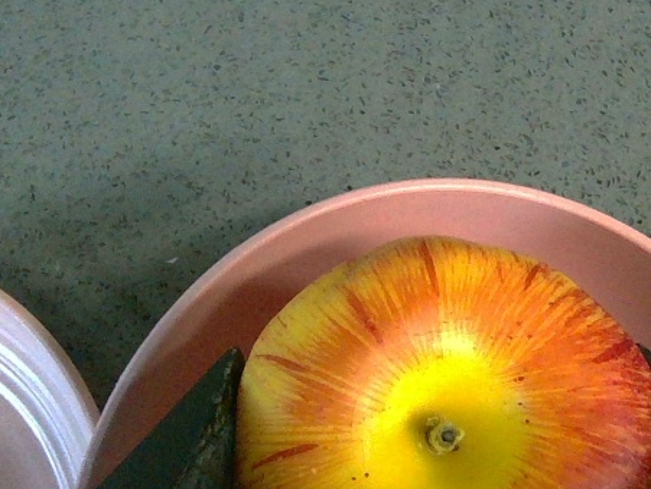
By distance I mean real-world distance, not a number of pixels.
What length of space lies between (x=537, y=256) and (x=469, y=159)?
0.074 meters

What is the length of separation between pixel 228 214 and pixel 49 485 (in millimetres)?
88

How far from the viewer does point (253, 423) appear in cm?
8.1

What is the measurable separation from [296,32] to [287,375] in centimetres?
17.6

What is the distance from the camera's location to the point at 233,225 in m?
0.185

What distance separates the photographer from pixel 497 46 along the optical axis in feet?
0.709

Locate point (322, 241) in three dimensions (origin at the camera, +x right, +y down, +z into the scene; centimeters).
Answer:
(0.0, -0.1, 11.9)

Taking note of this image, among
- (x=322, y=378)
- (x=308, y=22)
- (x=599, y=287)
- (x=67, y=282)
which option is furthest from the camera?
(x=308, y=22)

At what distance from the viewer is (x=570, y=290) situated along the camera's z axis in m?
0.083

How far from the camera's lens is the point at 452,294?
81mm

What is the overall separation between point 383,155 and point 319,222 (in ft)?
0.280

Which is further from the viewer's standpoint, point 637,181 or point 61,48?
point 61,48

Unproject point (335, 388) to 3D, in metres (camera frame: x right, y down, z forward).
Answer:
(0.001, 0.019, 0.078)

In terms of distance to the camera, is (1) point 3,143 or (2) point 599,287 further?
(1) point 3,143

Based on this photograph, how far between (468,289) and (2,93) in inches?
8.03

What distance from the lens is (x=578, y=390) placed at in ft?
0.246

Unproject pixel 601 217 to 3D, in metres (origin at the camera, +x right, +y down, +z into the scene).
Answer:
(0.057, -0.006, 0.114)

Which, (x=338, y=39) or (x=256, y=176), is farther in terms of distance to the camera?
(x=338, y=39)

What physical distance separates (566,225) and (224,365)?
0.075 m

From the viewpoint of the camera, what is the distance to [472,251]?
86mm

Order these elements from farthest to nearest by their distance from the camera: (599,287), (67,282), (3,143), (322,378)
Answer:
(3,143), (67,282), (599,287), (322,378)

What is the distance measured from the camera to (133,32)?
0.230 metres

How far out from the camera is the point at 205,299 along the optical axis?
0.112m
